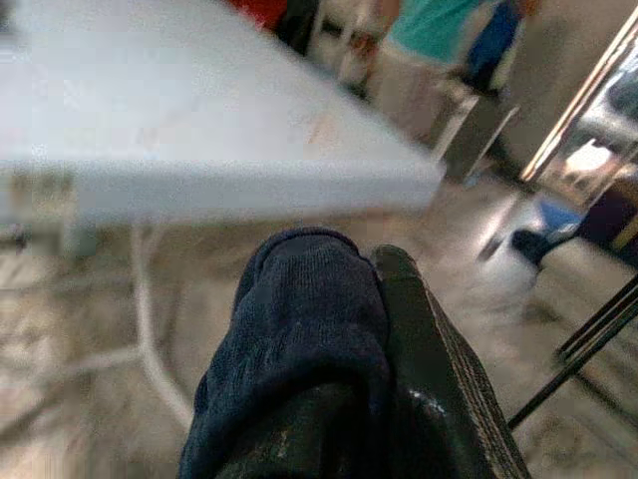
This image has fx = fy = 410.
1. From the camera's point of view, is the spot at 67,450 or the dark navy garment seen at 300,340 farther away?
The spot at 67,450
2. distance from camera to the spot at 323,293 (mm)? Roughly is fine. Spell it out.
Seventy millimetres
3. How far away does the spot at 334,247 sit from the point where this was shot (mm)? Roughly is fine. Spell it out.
Eighty-two millimetres
